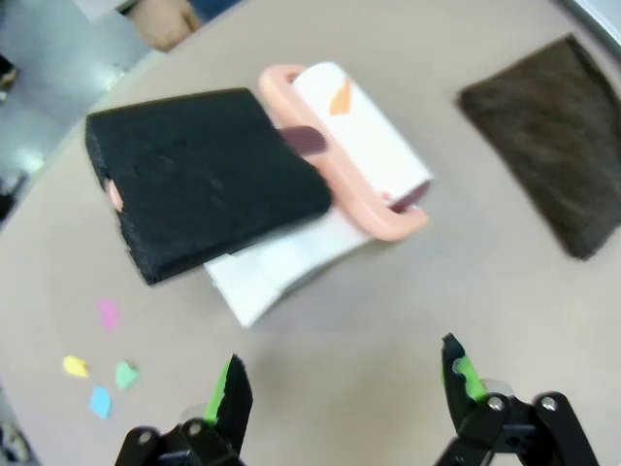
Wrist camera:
(1) Which has the larger distance to the camera, the black block @ [204, 194] or the pink lint roller @ [359, 146]?
Solution: The pink lint roller.
(2) Give me the depth of pixel [492, 317].
Solution: 8.8 inches.
(3) Need depth of pixel [395, 182] from the camera.
Solution: 7.5 inches.
(4) the depth at pixel [489, 34]?
Solution: 10.1 inches.
(5) Pick the farther one: pixel [360, 416] or pixel [371, 197].
Solution: Pixel [360, 416].
(6) Which is the far one, pixel [57, 211] or pixel [418, 287]?
Solution: Pixel [57, 211].
(7) Now find how far the black block @ [204, 194] is from the pink lint roller @ [359, 146].
Solution: 4.1 inches.
